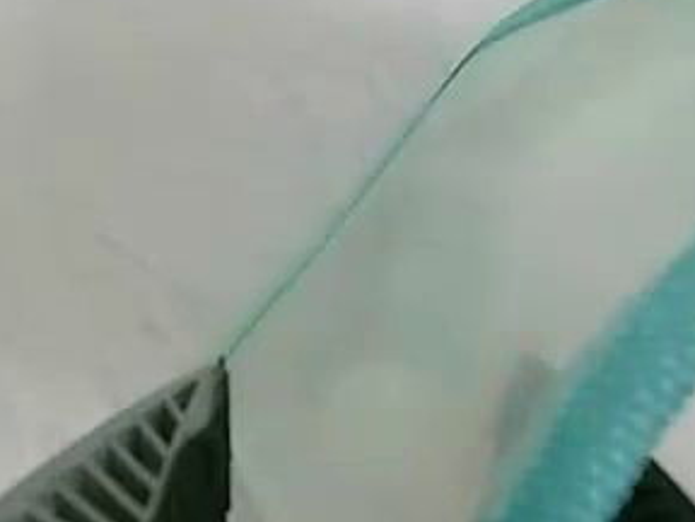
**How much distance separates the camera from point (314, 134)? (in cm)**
30.4 cm

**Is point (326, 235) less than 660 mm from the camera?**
yes

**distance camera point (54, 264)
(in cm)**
30.8 cm

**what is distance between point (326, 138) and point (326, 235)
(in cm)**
3.2 cm

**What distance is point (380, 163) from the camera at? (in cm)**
29.2 cm

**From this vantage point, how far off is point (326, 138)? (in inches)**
11.9 in

